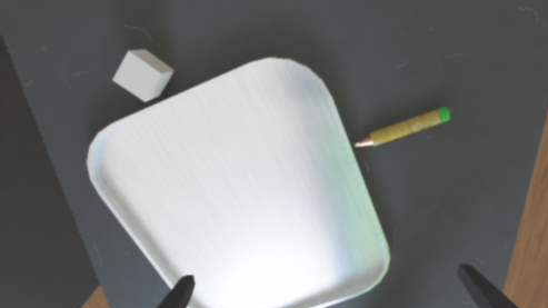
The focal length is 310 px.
(1) What's the approach distance from the fingertips to the marker?
Solution: 22.3 centimetres.
(2) By how much, and which way, is the marker off to the side of the gripper?
Solution: Right: 10.4 centimetres.
(3) Lining up with the cube — what's the left/right and up/down move for the gripper?
Solution: Left: 15.2 centimetres, up: 5.2 centimetres.
(4) Is the cube beyond where the jaws end up after a 10 centimetres advance along their pointing direction?
Solution: Yep.
